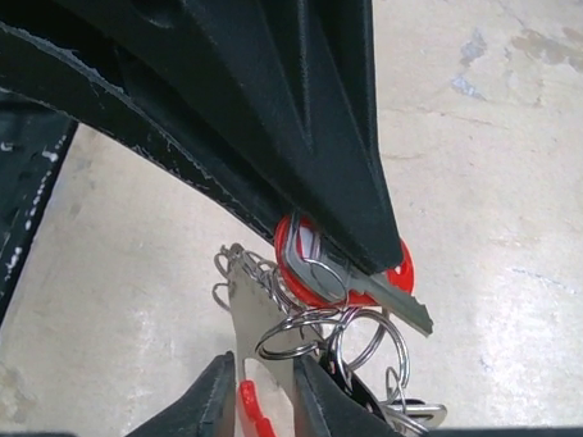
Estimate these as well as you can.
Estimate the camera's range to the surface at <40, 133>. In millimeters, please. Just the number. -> 352
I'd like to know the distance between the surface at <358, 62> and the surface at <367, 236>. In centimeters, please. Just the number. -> 4.3
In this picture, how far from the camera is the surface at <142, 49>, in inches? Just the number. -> 3.9
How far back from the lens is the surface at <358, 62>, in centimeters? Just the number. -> 13.6
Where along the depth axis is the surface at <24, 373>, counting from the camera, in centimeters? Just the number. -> 25.7
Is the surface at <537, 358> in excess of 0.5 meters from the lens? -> no
